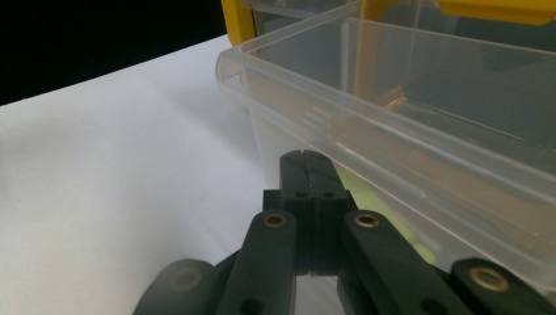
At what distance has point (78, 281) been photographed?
15.5cm

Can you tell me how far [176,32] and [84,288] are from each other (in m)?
0.482

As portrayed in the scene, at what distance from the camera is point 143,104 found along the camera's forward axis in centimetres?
31.1

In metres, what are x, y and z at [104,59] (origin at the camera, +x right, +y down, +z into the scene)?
(-0.285, -0.162, 0.466)

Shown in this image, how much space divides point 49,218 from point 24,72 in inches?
13.43

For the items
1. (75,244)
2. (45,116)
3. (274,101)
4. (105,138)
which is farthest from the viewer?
(45,116)

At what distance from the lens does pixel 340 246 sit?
0.256 ft

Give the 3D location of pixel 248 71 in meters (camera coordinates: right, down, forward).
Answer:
(-0.009, -0.028, 0.094)

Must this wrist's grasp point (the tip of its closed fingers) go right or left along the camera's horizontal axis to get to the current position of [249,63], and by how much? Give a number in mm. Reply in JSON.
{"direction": "left", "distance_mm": 18}

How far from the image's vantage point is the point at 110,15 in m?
0.454

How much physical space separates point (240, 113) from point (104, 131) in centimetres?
13.4

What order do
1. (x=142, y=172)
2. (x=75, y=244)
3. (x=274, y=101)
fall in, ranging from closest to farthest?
(x=274, y=101), (x=75, y=244), (x=142, y=172)

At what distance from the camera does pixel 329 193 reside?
81mm

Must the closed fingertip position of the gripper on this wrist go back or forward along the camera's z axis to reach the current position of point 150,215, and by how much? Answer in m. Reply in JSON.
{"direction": "forward", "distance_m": 0.074}

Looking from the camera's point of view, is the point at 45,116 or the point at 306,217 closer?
the point at 306,217

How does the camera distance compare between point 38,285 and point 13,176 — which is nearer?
point 38,285

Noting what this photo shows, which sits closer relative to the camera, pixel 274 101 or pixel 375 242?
pixel 375 242

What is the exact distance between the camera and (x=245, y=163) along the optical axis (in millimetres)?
216

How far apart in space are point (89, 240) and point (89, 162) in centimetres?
9.0

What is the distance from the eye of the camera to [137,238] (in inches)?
6.83

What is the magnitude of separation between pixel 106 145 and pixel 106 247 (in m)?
0.120

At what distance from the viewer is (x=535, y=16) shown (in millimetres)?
102

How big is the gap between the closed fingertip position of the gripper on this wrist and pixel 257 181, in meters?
0.091

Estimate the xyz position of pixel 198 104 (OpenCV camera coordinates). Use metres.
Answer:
(-0.082, -0.056, 0.298)

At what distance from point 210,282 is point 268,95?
58 mm

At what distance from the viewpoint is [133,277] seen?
0.504 feet

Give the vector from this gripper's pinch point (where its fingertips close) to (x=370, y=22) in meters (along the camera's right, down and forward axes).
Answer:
(0.042, -0.081, 0.041)
